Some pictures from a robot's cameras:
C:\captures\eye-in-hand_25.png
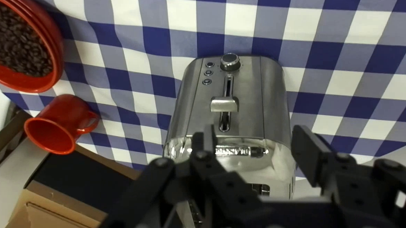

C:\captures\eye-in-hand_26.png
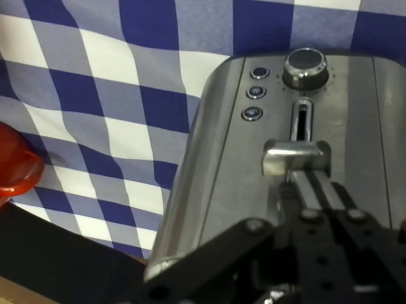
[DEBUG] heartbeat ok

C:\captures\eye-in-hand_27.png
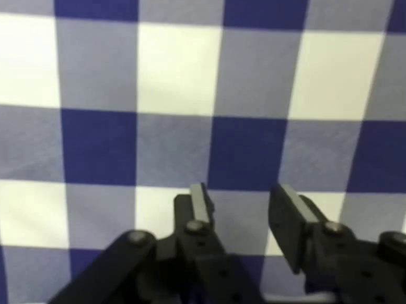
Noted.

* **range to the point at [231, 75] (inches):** 8.0
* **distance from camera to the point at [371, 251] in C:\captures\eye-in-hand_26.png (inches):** 3.9
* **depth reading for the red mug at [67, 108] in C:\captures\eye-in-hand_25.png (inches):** 18.3
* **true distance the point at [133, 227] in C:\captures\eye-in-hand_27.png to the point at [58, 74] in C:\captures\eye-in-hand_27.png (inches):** 3.8
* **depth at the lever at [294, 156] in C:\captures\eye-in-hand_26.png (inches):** 6.4
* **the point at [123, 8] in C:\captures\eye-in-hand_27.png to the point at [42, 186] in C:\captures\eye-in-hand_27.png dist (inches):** 4.2
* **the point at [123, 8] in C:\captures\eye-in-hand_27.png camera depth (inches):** 7.3
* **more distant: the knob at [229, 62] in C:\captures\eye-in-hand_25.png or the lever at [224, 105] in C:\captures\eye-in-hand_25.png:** knob
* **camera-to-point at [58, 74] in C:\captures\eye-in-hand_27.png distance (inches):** 7.6
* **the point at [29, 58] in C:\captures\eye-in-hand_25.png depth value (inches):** 15.9
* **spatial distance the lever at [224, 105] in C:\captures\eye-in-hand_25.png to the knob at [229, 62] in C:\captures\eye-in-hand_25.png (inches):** 3.2
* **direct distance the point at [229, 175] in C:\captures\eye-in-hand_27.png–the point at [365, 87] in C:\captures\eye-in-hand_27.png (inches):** 3.4
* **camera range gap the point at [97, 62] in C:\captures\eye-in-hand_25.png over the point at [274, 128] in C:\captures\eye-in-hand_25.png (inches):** 6.9
